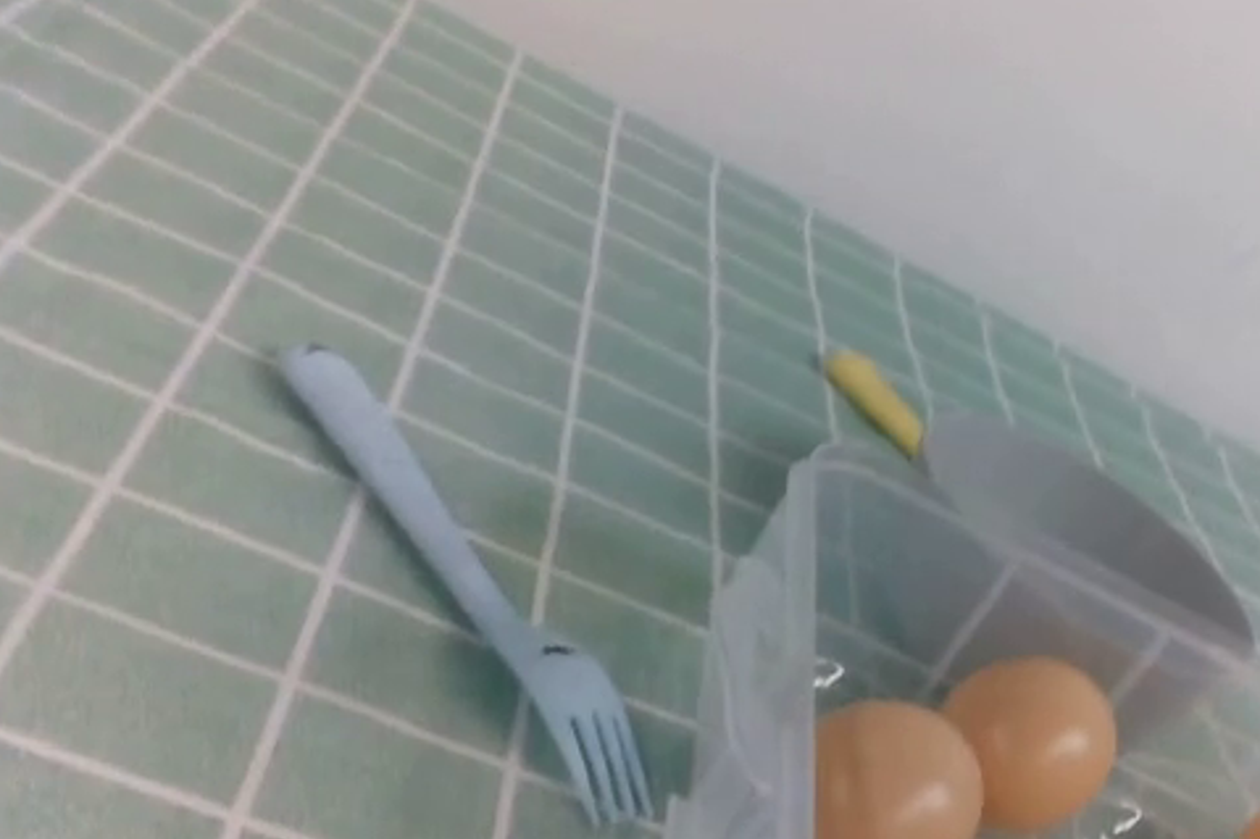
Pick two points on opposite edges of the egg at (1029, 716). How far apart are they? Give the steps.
Real size ≈ 4.2 cm
Edge pixels: (1008, 661), (1067, 815)
Apparent size = √((1067 - 1008)² + (815 - 661)²) = 165 px
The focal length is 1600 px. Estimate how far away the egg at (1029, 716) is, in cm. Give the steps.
Distance = focal length × real size / apparent size = 1600 × 4.2 / 165 = 40.7 cm
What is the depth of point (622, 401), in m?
0.51
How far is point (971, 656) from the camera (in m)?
0.44
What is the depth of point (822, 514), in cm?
41.3
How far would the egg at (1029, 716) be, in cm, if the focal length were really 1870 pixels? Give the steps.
Distance = focal length × real size / apparent size = 1870 × 4.2 / 165 = 47.6 cm
